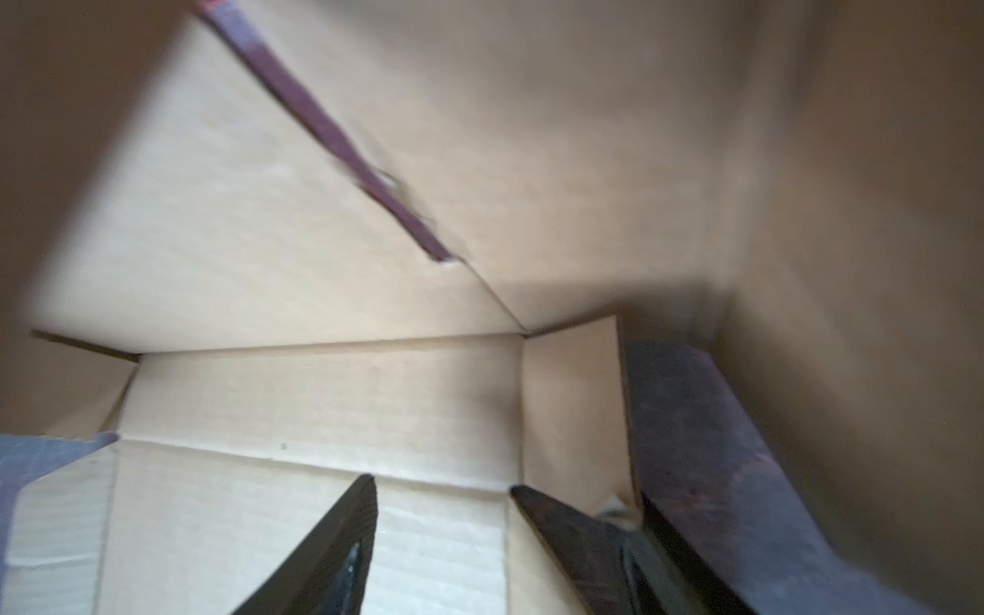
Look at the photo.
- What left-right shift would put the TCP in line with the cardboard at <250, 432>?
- 0.116 m to the left
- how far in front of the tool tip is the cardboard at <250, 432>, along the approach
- 0.066 m
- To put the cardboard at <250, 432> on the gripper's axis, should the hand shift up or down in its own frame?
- down
